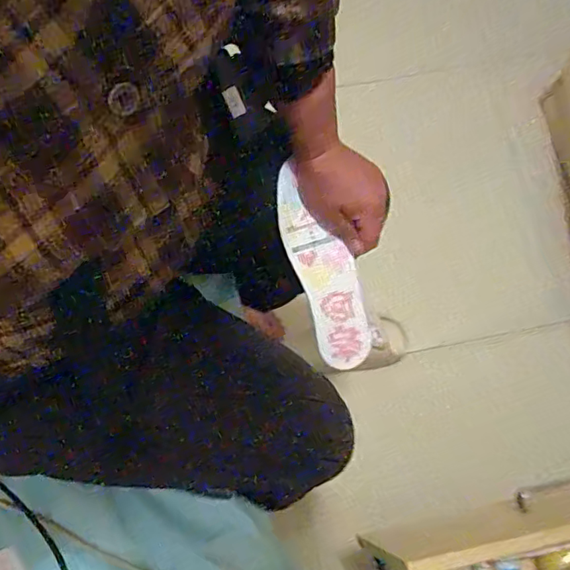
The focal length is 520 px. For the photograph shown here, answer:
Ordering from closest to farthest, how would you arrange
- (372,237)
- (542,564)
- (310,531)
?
(372,237) < (542,564) < (310,531)

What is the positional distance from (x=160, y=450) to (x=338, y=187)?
0.937 ft

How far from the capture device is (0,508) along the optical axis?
1.435ft

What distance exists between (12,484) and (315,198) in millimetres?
375

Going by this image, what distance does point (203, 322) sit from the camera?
18.03 inches

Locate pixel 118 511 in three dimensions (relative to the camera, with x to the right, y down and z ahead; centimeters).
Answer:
(-14.7, 20.0, 43.7)

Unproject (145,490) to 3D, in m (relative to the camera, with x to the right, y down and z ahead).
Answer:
(-0.123, 0.181, 0.441)

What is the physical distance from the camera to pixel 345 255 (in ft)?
1.702

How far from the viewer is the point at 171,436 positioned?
0.444 meters

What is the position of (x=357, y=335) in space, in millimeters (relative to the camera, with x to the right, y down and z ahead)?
(71, 51, 533)

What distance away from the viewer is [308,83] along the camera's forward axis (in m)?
0.441

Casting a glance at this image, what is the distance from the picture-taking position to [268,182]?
1.603 feet

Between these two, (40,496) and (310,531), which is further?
(310,531)

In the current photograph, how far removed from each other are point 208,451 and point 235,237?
0.194 m

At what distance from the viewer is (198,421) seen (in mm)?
450

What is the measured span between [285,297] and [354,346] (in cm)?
9.1

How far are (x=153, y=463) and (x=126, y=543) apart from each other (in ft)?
0.244

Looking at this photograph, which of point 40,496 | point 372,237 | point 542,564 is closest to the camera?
point 40,496

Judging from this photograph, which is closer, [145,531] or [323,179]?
[145,531]

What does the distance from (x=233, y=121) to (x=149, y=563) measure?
1.265ft

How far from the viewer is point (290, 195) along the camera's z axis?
0.499 meters

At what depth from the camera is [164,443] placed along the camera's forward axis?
17.40 inches

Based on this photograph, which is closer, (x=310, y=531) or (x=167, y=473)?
(x=167, y=473)
